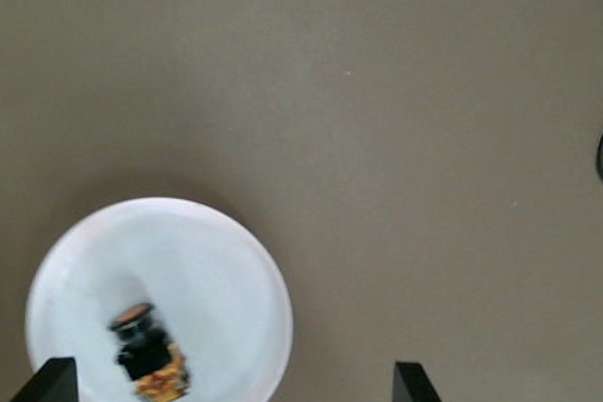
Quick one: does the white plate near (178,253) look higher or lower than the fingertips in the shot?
Higher.
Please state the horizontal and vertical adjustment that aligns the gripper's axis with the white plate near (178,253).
58 mm to the left, 21 mm down.
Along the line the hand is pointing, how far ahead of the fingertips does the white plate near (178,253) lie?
226 mm.
